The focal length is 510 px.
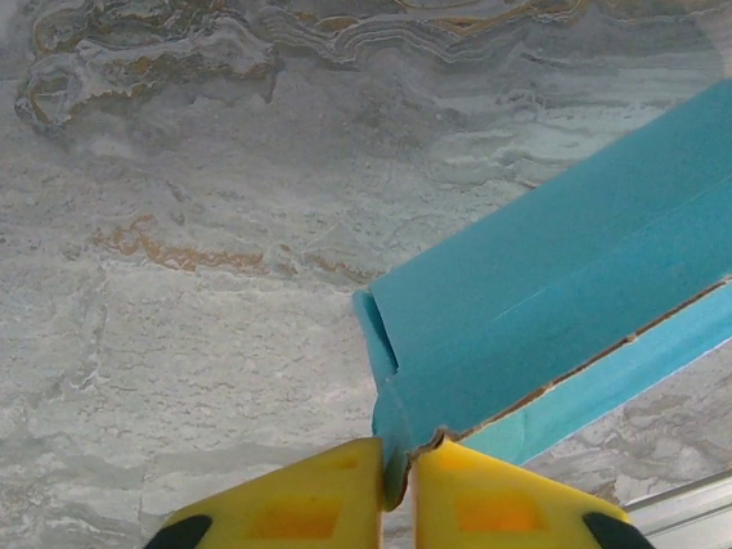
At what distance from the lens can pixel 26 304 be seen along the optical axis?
223 mm

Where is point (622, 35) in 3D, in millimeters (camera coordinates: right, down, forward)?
(114, -106, 218)

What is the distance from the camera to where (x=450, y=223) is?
9.03 inches

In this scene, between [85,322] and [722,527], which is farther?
[722,527]

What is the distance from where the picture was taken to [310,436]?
24.5 cm

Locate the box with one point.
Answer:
[587, 275]

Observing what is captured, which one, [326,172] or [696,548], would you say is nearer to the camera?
[326,172]

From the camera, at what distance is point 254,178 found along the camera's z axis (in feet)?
0.719

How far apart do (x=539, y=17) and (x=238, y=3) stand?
0.417 ft

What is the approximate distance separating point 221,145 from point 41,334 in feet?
0.379

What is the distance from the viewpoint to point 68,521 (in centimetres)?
24.5

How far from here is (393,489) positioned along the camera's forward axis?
85 millimetres

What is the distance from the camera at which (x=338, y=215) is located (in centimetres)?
22.5

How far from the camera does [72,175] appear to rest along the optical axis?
214 millimetres

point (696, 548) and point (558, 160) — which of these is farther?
point (696, 548)

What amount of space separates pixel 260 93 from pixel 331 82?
30 millimetres

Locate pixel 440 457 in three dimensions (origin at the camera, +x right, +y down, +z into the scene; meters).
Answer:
(0.012, 0.029, 0.079)

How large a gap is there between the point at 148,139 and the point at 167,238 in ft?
0.137
